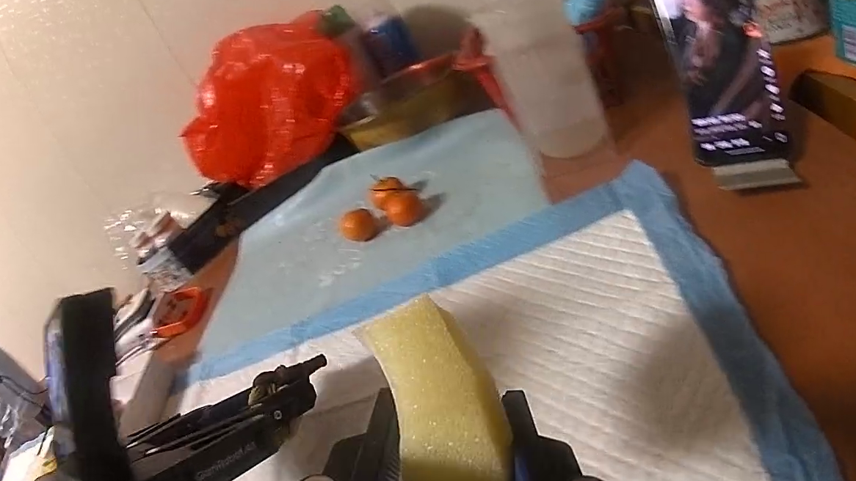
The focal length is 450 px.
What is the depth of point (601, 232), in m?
0.286
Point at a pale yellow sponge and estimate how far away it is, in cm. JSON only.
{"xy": [454, 446], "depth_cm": 9.0}
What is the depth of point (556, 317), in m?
0.255
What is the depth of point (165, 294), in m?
0.525
